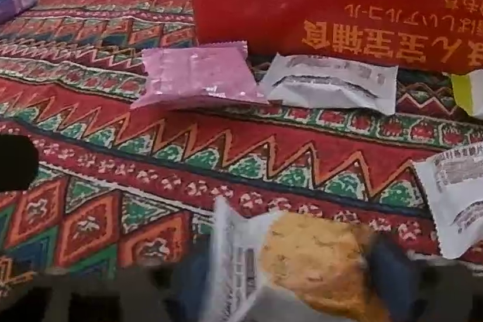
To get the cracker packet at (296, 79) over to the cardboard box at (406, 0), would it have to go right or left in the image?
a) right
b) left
a)
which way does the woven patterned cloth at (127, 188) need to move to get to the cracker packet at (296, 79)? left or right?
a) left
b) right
b)
